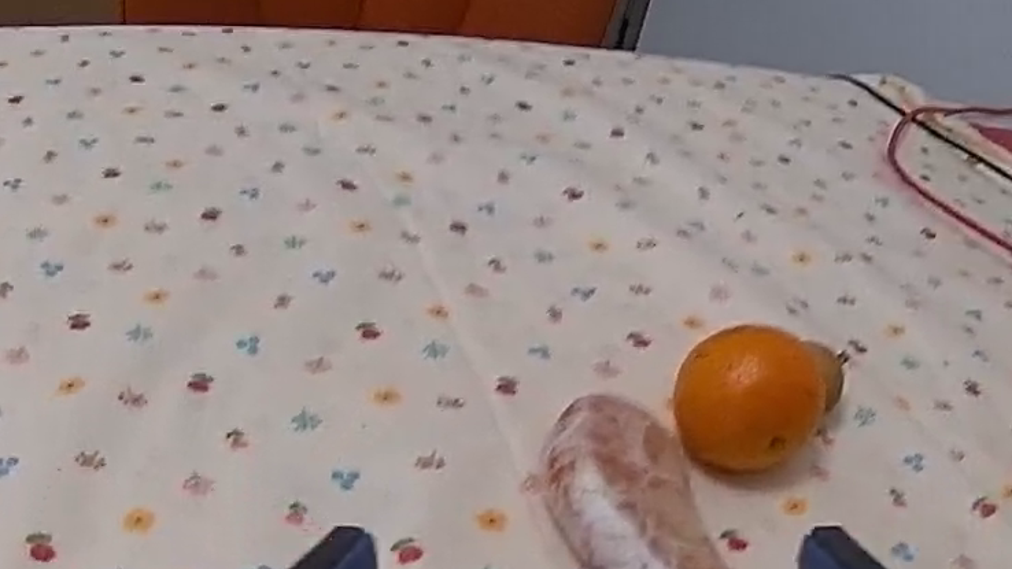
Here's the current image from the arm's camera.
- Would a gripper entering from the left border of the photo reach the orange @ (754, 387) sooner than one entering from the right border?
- no
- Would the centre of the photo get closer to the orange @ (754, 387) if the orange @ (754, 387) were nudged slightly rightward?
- no
